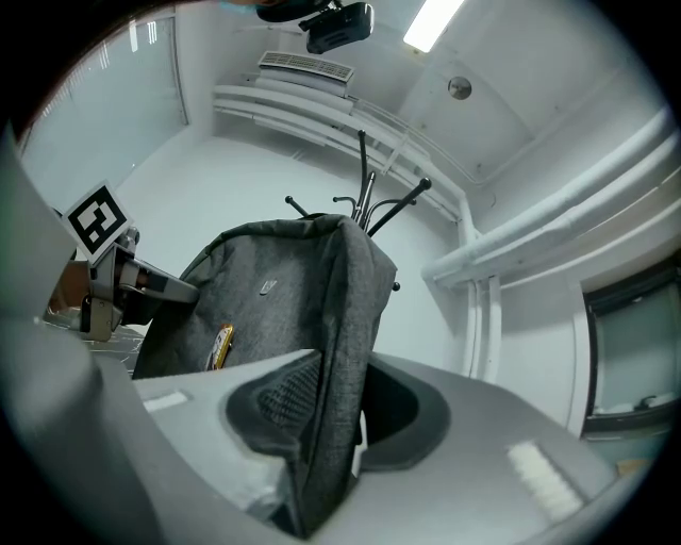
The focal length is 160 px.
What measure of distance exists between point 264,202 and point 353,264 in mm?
1273

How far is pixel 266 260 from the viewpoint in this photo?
7.14 inches

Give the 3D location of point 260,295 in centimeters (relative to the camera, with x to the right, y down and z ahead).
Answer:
(-8.5, 2.6, 15.6)

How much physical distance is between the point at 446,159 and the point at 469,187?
1.463 feet

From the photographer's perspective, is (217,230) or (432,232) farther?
(432,232)

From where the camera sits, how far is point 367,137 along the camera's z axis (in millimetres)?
1191

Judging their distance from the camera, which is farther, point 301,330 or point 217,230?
point 217,230

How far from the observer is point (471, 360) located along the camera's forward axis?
917 mm

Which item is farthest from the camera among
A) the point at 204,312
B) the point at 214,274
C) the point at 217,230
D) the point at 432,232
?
the point at 432,232

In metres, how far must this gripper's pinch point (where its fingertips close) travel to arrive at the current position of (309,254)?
0.095

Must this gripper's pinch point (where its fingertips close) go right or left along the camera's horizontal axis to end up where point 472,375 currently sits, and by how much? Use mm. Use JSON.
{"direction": "right", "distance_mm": 968}

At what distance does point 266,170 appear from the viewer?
47.82 inches

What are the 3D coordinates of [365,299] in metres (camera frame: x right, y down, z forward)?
(0.016, 0.020, 0.106)

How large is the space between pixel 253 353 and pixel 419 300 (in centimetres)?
141.5

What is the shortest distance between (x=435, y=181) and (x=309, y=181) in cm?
121.0

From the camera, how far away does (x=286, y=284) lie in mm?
156

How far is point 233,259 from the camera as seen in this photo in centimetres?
18.7

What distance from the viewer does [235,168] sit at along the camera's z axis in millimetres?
1123

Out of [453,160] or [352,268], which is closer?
[352,268]

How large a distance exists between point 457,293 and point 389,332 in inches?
39.82

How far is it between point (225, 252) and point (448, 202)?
6.088ft

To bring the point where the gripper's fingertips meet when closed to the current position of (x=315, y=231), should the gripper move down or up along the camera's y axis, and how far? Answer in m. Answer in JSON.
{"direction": "up", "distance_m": 0.096}

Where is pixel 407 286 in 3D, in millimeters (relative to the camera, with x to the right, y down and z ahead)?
(556, 138, 1304)

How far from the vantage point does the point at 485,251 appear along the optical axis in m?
0.872

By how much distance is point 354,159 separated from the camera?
5.367 ft

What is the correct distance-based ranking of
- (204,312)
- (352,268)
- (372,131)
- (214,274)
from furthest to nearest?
(372,131) > (214,274) > (204,312) > (352,268)

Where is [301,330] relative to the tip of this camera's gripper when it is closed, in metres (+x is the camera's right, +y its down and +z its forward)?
(-0.028, 0.000, 0.028)
